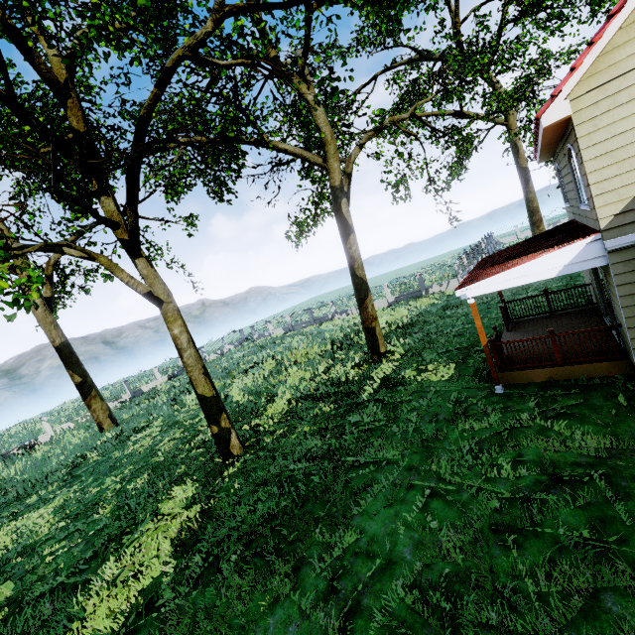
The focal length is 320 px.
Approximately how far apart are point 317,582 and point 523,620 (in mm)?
3009

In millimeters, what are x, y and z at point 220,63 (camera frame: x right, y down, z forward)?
(-2396, -6303, 7863)

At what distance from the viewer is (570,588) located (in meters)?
3.91

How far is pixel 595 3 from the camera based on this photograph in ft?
55.5

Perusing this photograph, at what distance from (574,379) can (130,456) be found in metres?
17.5

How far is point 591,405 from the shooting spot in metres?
7.14

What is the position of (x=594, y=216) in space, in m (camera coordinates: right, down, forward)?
(6.09, -2.21, 6.97)

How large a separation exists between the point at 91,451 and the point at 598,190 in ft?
80.5

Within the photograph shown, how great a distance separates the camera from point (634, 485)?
16.5 feet

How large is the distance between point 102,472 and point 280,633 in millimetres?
13573

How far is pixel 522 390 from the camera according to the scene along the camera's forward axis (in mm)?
8711

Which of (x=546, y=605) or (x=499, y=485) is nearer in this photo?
(x=546, y=605)

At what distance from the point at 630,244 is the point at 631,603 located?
6335mm

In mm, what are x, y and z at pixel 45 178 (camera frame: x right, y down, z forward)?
(-13524, -6922, 15766)

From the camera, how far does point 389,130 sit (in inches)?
391

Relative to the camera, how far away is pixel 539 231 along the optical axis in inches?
1147

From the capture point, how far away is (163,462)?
12773 mm

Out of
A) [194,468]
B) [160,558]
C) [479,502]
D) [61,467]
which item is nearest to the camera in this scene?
[479,502]

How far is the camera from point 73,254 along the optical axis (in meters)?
10.5

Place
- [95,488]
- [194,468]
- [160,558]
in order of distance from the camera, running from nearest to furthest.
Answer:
[160,558], [194,468], [95,488]

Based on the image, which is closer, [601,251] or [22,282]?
[22,282]

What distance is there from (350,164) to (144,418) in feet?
67.0

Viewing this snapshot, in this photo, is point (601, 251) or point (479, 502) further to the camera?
point (601, 251)
